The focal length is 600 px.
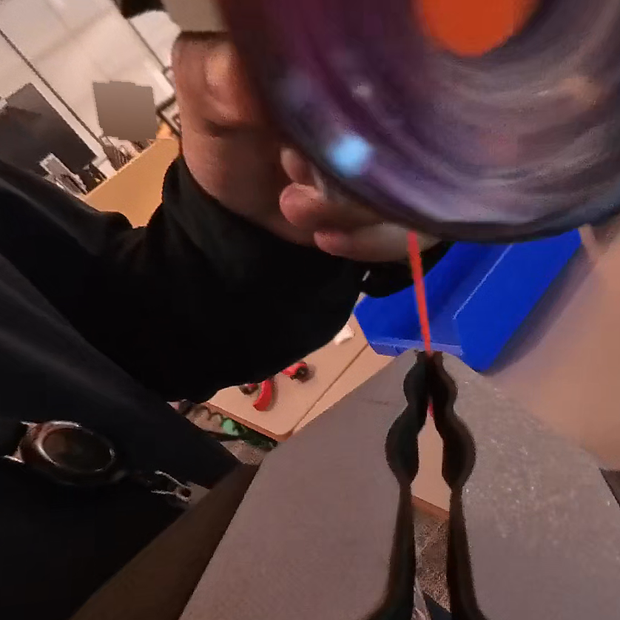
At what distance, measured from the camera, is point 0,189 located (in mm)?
385

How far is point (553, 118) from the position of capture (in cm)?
6.7

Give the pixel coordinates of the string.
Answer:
(419, 294)

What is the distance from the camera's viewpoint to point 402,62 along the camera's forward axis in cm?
7.4

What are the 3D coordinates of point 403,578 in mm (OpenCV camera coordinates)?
(12, 35, 71)

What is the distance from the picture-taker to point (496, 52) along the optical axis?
7.0cm

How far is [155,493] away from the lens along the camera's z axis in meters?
0.244

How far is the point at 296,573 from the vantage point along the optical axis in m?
0.074

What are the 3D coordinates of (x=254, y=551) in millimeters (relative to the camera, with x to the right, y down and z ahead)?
(-7, 33, 79)

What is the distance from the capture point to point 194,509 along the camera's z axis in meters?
0.088

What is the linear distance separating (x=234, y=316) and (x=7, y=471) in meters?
0.152

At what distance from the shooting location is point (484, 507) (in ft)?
0.265
